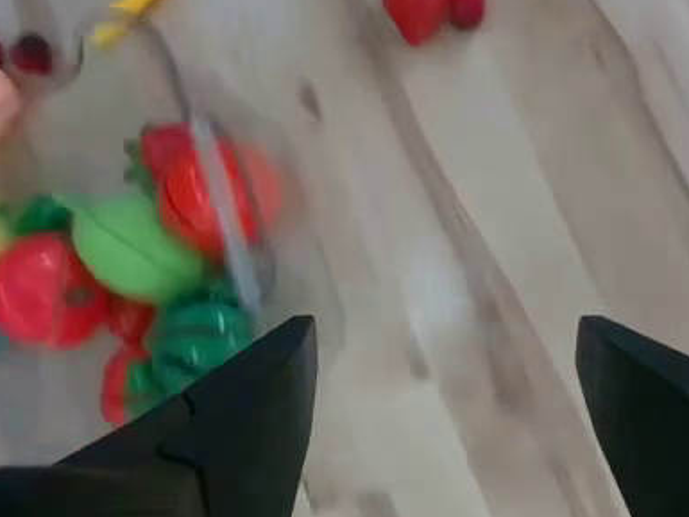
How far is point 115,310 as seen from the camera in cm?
32.3

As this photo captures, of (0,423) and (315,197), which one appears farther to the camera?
(0,423)

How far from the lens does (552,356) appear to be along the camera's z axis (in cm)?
26.6

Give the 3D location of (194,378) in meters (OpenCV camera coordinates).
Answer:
(-0.064, 0.052, 0.263)

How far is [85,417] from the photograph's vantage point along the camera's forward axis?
36.0 centimetres

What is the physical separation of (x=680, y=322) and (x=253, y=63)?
25.0 cm

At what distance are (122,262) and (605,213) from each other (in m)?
0.228

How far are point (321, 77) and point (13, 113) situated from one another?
7.45 inches

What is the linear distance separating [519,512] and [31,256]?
0.881 ft

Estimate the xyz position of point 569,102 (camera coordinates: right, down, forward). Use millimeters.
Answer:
(106, -73, 261)

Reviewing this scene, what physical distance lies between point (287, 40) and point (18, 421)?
0.913ft

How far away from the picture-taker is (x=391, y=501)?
29.5 centimetres

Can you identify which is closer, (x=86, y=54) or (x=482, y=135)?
(x=482, y=135)

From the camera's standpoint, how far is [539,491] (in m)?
0.269

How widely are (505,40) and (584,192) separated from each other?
0.083 metres

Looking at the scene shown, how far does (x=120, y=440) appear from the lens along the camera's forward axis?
0.214 feet

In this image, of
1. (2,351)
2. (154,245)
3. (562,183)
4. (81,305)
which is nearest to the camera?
(562,183)

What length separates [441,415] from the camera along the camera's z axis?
28.5cm

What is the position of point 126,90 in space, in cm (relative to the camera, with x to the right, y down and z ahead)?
(-12.4, -9.7, 34.6)

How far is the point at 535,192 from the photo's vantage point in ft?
0.876

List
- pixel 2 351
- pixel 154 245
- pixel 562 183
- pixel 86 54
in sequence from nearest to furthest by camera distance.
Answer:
pixel 562 183
pixel 154 245
pixel 86 54
pixel 2 351

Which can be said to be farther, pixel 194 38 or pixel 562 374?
pixel 194 38

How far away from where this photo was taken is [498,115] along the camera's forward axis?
273mm
